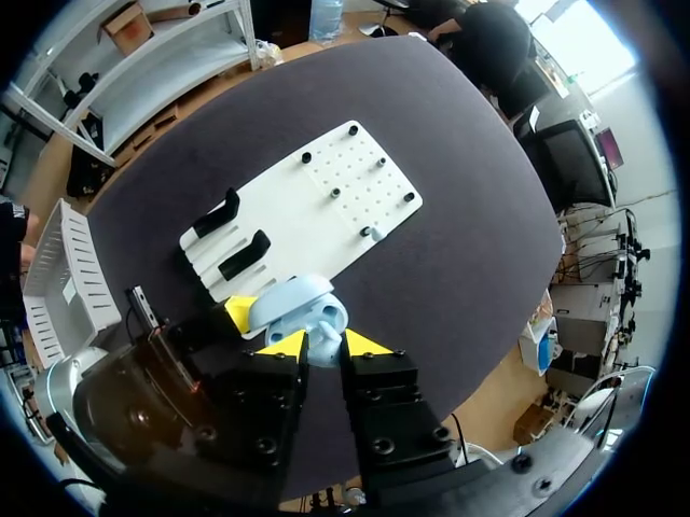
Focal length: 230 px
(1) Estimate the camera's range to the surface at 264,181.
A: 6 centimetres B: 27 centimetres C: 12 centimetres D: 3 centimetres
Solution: B
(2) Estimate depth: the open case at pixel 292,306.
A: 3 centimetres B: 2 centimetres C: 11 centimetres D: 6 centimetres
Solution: C
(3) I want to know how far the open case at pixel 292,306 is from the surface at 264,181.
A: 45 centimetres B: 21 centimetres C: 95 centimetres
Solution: B
